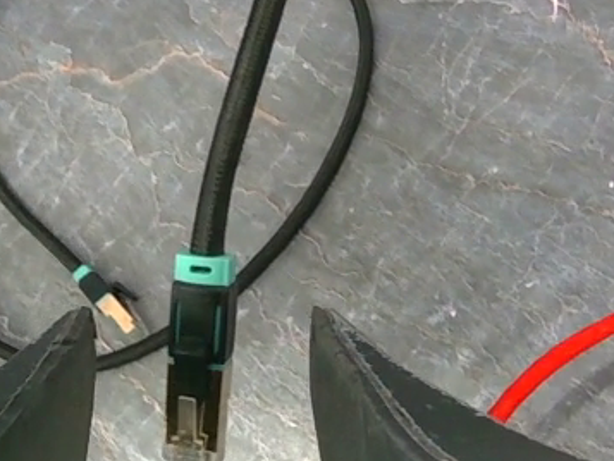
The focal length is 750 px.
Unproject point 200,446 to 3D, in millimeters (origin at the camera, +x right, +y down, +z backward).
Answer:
(-20, 40, -137)

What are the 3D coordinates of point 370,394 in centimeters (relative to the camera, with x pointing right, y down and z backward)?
(0.8, 2.2, -9.9)

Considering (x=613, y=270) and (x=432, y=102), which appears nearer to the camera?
(x=613, y=270)

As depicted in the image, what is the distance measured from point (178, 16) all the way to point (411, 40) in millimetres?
125

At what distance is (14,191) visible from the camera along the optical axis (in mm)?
363

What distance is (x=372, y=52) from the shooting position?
32.8 cm

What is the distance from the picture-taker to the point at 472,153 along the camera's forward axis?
29.5cm

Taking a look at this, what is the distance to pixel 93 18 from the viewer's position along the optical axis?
396 millimetres

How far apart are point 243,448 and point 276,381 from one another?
0.028 metres

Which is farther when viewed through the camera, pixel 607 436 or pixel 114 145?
pixel 114 145

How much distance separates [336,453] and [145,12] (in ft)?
1.052

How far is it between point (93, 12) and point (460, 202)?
232 millimetres

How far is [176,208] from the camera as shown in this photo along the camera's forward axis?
328 mm

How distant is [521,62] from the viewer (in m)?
0.305

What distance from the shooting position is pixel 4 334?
1.081 ft

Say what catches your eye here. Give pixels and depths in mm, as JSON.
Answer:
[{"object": "black plug", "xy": [196, 375], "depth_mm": 135}]

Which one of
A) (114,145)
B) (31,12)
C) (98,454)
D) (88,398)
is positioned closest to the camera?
(88,398)

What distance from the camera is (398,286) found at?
28.3 centimetres
